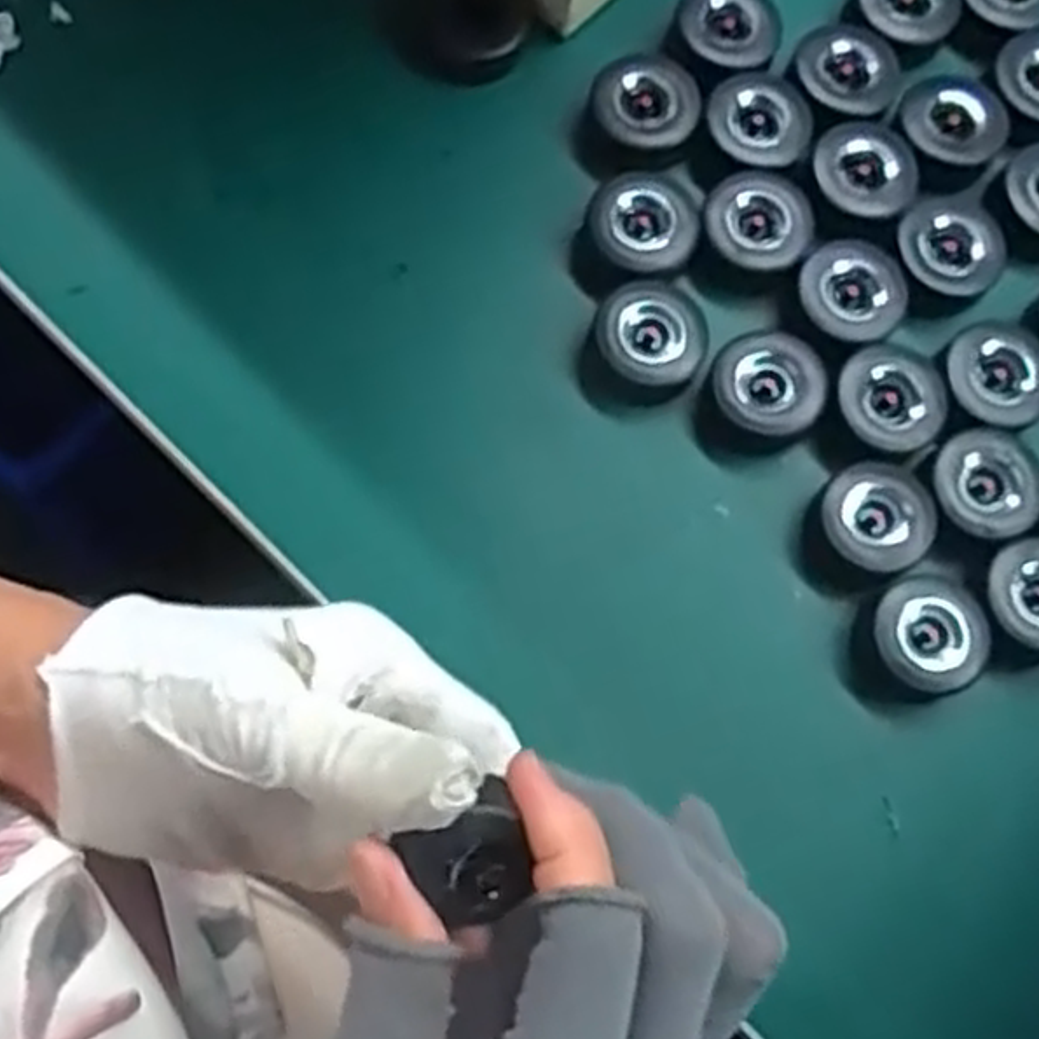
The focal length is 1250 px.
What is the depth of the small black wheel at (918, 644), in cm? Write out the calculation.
Opposite edges: (859, 636), (992, 636)
Real size ≈ 4.2 cm
Size in the image = 992 - 859 = 133 px
Depth = focal length · real size / size in the image = 1250 · 4.2 / 133 = 39.5 cm
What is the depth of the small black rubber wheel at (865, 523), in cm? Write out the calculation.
Opposite edges: (808, 520), (938, 520)
Real size ≈ 4.2 cm
Size in the image = 938 - 808 = 130 px
Depth = focal length · real size / size in the image = 1250 · 4.2 / 130 = 40.4 cm
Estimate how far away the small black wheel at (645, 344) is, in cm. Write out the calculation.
Opposite edges: (583, 343), (709, 343)
Real size ≈ 4.2 cm
Size in the image = 709 - 583 = 126 px
Depth = focal length · real size / size in the image = 1250 · 4.2 / 126 = 41.7 cm
